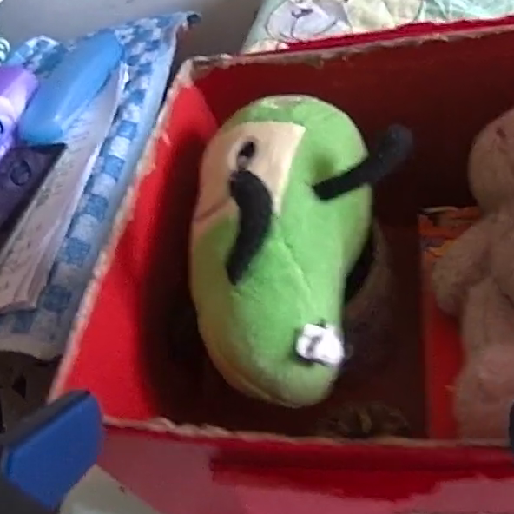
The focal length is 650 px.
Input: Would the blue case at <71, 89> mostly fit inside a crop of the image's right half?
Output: no
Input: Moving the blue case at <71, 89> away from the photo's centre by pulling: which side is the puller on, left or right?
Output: left
